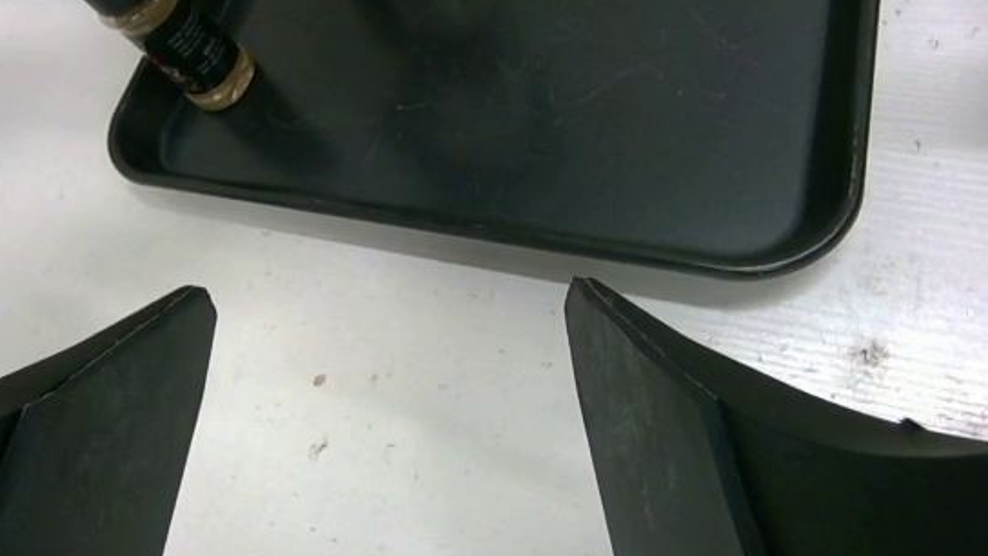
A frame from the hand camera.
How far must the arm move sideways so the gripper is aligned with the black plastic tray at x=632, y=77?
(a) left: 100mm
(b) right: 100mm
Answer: b
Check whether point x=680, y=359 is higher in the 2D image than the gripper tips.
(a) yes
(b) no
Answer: b
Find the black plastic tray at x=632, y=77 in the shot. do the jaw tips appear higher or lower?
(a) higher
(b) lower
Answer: b
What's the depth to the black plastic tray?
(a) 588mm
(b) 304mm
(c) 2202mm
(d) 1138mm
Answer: b
